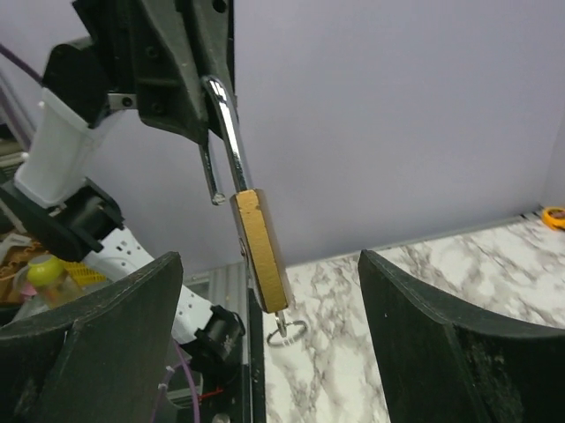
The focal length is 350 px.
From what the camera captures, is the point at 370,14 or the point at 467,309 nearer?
the point at 467,309

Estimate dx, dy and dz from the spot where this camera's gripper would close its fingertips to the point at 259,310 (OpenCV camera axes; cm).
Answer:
(-4.8, 18.6, 58.4)

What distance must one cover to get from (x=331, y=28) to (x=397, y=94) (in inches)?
7.20

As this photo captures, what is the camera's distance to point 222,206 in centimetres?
76.9

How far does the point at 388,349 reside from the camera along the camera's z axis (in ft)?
0.350

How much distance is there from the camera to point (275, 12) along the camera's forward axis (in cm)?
56.2

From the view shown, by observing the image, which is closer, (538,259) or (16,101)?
(16,101)

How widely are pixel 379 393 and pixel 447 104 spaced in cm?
55.7

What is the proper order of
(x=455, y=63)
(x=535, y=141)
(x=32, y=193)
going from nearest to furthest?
1. (x=32, y=193)
2. (x=455, y=63)
3. (x=535, y=141)

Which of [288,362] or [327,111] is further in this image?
[327,111]

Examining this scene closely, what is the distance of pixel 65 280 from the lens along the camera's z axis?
0.748m

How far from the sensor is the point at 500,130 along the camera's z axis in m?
0.742

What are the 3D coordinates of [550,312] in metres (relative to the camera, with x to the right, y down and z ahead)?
(0.467, 0.175, 0.602)

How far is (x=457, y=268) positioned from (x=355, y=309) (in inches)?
9.41

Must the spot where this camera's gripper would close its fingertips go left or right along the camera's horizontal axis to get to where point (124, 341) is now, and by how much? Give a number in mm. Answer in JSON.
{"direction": "left", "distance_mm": 38}

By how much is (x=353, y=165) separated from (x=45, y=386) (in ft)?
2.357

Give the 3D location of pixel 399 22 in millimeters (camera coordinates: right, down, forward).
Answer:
(200, -334, 599)

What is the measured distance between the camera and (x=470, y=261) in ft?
2.407

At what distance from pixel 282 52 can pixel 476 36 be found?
1.178 feet

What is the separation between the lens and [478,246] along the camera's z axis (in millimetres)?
764

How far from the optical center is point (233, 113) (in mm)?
161

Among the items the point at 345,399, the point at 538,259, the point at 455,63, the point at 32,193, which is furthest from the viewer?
the point at 538,259

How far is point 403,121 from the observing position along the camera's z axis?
2.298 ft

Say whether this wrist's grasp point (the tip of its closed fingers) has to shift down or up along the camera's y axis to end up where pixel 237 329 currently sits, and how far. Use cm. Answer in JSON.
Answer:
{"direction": "down", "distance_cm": 17.1}

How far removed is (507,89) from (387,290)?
77.0 cm

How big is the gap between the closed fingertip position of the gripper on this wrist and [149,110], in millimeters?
123

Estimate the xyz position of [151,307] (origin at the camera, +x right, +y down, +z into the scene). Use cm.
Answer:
(-4.3, 3.0, 11.1)
